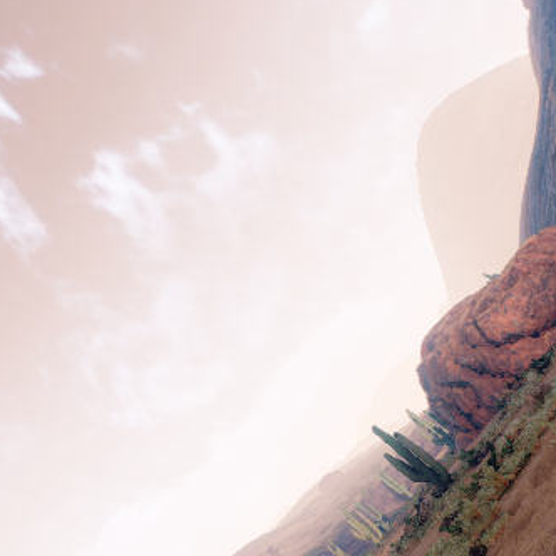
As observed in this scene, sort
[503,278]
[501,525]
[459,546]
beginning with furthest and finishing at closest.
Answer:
[503,278], [459,546], [501,525]

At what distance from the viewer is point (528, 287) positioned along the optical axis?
2324 centimetres

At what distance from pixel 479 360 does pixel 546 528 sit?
823 inches

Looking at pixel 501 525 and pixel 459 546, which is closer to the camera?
pixel 501 525

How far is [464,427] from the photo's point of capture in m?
25.7

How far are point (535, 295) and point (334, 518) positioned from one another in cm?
5716

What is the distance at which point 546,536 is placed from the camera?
4.70 m

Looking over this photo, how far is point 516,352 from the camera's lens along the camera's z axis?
77.2ft

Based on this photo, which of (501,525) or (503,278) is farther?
(503,278)

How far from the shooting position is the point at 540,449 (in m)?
8.13

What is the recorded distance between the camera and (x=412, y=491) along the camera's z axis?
201 ft

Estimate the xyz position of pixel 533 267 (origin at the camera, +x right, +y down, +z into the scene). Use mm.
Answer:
(10595, -213, 23594)

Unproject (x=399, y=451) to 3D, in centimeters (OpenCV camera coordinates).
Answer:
(390, 574, 1717)

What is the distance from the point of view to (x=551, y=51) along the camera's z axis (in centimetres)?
6529

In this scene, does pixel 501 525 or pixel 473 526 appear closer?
pixel 501 525

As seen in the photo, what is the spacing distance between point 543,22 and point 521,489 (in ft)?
251

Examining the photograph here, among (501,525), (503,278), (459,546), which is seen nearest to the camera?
(501,525)

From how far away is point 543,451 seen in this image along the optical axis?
7896 mm

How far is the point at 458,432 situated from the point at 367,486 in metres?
50.7

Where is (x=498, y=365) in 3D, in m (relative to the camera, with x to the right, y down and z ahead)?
(9.59, 4.08, 24.07)

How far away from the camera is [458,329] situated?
26.0 meters

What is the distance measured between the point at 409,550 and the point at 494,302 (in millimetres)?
13232

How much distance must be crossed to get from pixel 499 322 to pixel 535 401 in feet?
43.0
